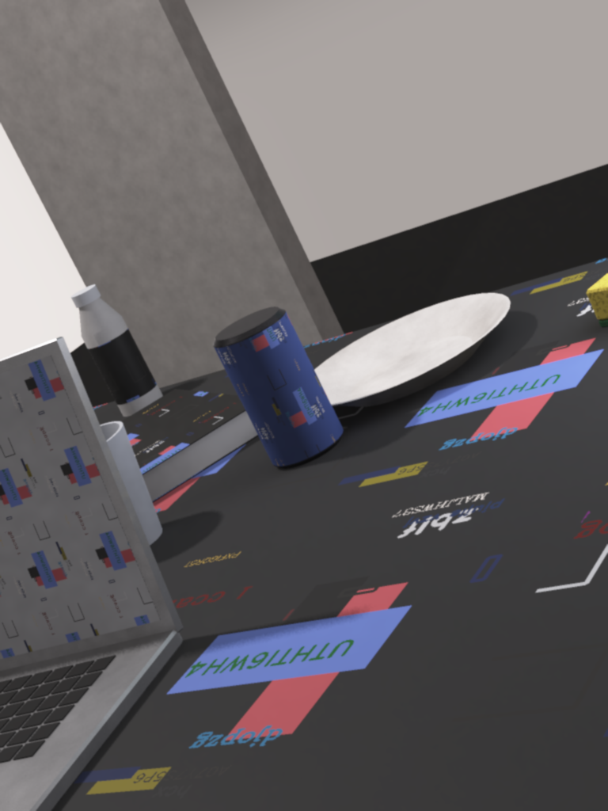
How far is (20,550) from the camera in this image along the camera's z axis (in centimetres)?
110.3

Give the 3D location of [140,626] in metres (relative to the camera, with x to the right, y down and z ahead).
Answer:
(-0.111, 0.150, 1.077)

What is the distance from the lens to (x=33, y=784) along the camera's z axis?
3.080 feet

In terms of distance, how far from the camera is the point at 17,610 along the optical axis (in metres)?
1.12

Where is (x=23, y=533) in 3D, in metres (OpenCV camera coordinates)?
(-0.194, 0.089, 1.098)

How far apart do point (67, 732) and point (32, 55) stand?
3782mm

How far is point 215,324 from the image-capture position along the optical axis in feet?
15.29

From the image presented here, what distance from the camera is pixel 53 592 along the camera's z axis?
1.10 m

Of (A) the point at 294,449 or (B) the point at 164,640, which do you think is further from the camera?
(A) the point at 294,449

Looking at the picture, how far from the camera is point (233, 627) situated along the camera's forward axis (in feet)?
3.46

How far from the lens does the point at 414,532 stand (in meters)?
1.06

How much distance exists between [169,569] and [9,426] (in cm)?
20.7

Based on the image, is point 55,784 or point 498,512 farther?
point 498,512

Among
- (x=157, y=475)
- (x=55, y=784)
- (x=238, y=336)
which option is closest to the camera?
(x=55, y=784)

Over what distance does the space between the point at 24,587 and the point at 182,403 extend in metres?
0.48

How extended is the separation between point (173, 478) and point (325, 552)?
0.34m

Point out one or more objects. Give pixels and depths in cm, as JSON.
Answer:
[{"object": "plate", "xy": [411, 351], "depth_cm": 146.0}]

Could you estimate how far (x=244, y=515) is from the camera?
1.26m
